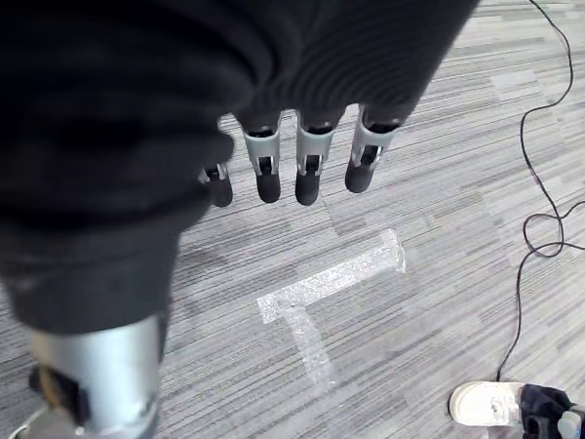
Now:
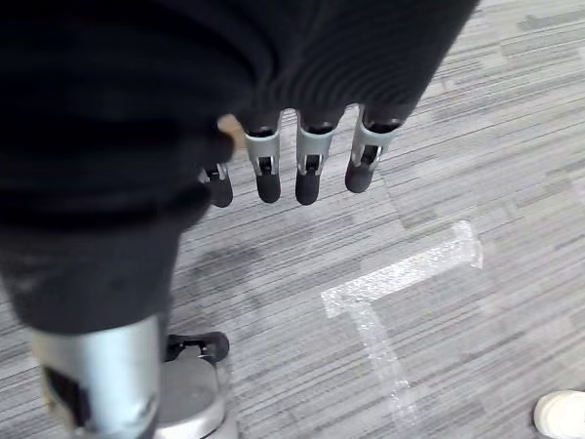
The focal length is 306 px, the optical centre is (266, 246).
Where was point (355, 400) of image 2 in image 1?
[289, 404]
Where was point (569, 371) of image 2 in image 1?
[479, 363]
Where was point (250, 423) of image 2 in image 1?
[179, 438]
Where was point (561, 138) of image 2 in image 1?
[473, 156]
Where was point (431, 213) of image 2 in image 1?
[361, 221]
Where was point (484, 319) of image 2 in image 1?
[406, 319]
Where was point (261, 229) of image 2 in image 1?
[197, 235]
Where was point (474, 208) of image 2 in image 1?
[399, 217]
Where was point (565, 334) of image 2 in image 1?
[475, 331]
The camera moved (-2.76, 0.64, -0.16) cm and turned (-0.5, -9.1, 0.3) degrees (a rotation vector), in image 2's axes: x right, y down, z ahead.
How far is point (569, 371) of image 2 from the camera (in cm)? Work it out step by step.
Same point in image 1: (479, 363)
Lens distortion: small
With the camera's turn undone = (479, 363) rotated by (0.5, 9.1, -0.3) degrees = (561, 375)
Disparity in x = 561 - 569 = -8 px, too small to triangulate
Depth ≈ 64.4 cm
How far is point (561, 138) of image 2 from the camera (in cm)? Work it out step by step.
Same point in image 1: (473, 156)
Lens distortion: small
With the camera's turn undone = (473, 156) rotated by (0.5, 9.1, -0.3) degrees = (553, 139)
Disparity in x = 553 - 561 = -8 px, too small to triangulate
Depth ≈ 76.7 cm
